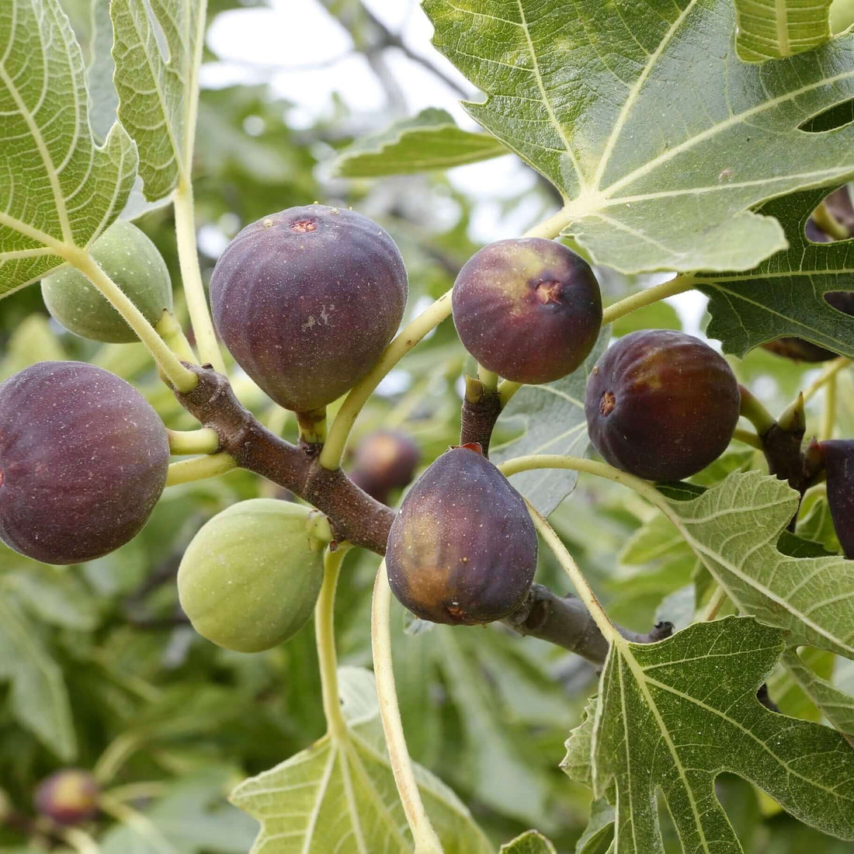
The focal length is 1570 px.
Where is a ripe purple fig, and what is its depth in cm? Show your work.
Position in the image: (308, 302)
Edges: (264, 390), (352, 212)
Span in pixels = √((352 - 264)² + (390 - 212)²) = 199 px
Physical span ≈ 4.8 cm
Distance = focal length × physical span / span in pixels = 1570 × 4.8 / 199 = 37.9 cm
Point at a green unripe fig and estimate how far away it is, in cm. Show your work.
Position in the image: (251, 574)
Edges: (215, 643), (289, 501)
Span in pixels = √((289 - 215)² + (643 - 501)²) = 160 px
Physical span ≈ 4.3 cm
Distance = focal length × physical span / span in pixels = 1570 × 4.3 / 160 = 42.2 cm
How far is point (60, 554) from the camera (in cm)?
36.6
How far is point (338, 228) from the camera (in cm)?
38.3
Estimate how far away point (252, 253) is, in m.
0.38
